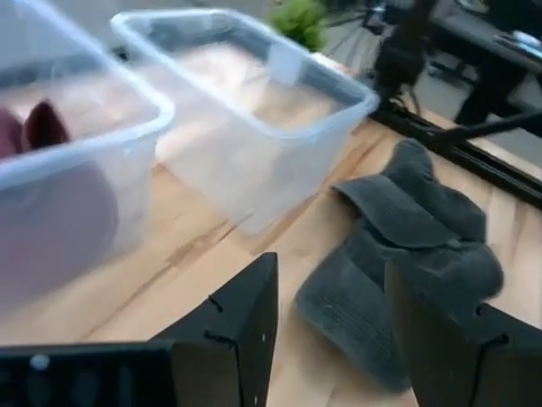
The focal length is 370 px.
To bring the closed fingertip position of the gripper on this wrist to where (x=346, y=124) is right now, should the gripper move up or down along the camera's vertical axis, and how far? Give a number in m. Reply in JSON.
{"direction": "up", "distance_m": 0.110}

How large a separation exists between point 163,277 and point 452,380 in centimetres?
32.9

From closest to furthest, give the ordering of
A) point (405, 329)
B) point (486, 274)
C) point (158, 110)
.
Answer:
point (405, 329)
point (158, 110)
point (486, 274)

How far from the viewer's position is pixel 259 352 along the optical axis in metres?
0.077

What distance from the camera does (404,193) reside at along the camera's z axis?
490mm

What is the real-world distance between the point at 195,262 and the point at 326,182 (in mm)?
253

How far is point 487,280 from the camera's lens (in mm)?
409

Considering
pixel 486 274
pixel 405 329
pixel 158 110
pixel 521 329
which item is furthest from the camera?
pixel 486 274

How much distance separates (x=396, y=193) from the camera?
1.585ft

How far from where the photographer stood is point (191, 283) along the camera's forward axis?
368 mm

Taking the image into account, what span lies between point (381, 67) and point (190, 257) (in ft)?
1.511

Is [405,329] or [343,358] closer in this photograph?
[405,329]

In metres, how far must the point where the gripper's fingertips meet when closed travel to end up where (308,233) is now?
0.361

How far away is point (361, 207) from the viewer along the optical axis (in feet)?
1.528

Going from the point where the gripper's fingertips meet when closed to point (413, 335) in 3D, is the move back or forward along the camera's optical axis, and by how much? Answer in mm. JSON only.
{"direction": "back", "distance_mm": 25}

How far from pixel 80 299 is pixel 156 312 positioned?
63 mm

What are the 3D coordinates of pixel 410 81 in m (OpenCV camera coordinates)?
(0.243, -0.212, 0.618)

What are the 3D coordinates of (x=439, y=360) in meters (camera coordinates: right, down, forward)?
(0.035, 0.032, 0.072)

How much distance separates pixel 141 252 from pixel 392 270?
32.1cm

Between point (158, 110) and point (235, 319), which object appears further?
point (158, 110)

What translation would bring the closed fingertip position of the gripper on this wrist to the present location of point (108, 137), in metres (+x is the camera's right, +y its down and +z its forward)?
(-0.130, -0.065, 0.152)

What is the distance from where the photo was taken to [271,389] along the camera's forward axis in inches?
12.52

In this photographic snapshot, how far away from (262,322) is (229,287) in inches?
0.43

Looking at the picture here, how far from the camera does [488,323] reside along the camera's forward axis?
63mm

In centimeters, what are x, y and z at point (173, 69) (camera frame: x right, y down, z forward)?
(-9.7, -13.4, 37.6)

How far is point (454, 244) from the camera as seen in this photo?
1.507ft

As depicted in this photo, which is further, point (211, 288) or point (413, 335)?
point (211, 288)
